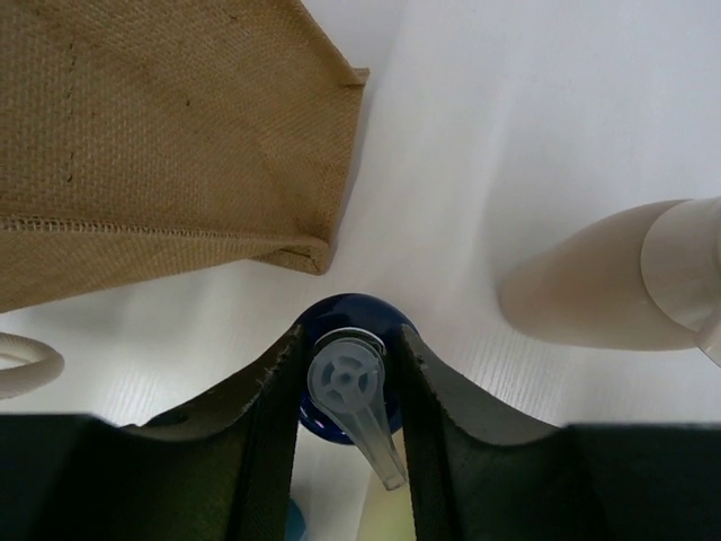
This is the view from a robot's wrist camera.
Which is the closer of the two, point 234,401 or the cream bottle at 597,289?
point 234,401

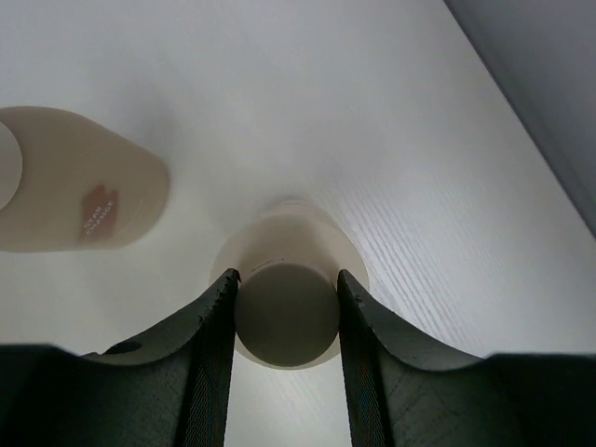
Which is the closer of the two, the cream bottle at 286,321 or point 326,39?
cream bottle at 286,321

